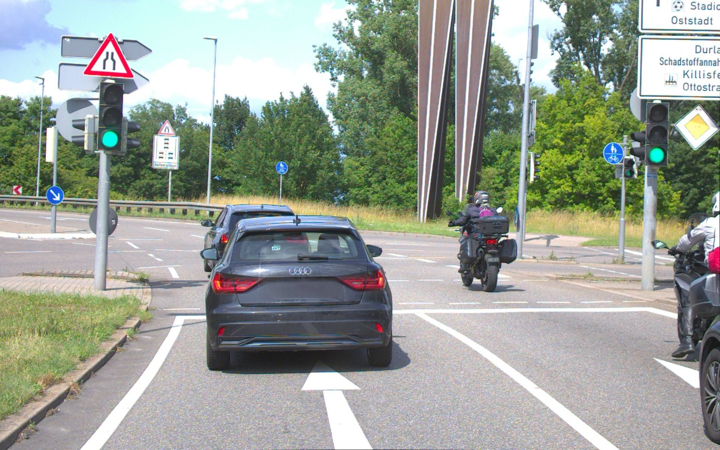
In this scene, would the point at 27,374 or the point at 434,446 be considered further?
the point at 27,374

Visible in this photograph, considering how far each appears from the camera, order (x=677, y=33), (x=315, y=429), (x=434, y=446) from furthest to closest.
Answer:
(x=677, y=33)
(x=315, y=429)
(x=434, y=446)

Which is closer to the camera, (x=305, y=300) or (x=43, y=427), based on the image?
(x=43, y=427)

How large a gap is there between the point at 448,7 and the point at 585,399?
55.2m

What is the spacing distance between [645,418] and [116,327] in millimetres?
7106

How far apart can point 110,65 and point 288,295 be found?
1107 centimetres

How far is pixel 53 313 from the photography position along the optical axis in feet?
51.1

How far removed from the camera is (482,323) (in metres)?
16.2

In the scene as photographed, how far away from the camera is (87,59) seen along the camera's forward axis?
69.8ft

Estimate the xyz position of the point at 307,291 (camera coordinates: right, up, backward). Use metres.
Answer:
(-0.44, -0.62, -11.28)

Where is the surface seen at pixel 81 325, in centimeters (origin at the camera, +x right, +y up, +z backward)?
(-313, -118, -1457)

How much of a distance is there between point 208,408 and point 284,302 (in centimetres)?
167

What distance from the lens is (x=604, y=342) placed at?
1426cm

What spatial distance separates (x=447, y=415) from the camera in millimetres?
9407

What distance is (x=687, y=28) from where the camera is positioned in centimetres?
2251

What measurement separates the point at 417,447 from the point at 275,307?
3.25m

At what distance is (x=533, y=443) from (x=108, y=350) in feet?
18.6

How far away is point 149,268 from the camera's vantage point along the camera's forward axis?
27.3m

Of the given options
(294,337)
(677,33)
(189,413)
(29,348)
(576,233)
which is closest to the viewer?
(189,413)

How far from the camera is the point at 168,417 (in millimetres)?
9387

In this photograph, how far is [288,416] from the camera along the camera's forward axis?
30.7ft

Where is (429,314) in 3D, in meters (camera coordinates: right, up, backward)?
(0.97, -1.26, -17.31)

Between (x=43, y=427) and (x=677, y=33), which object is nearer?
(x=43, y=427)
